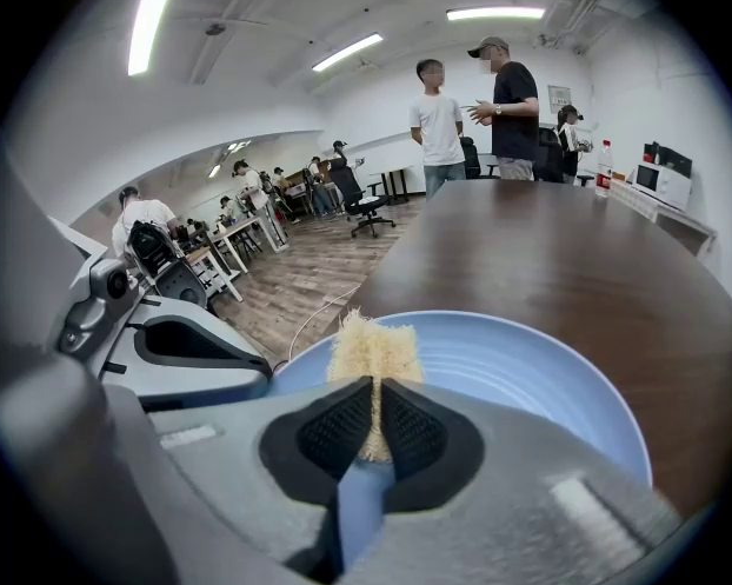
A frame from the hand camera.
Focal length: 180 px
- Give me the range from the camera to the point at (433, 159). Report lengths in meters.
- Close to 1.28 m.
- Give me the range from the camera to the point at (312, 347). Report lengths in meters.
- Close to 0.14 m.
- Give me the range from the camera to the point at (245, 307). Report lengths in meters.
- Close to 1.86 m.
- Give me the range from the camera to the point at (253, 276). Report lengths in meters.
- Close to 2.53 m.
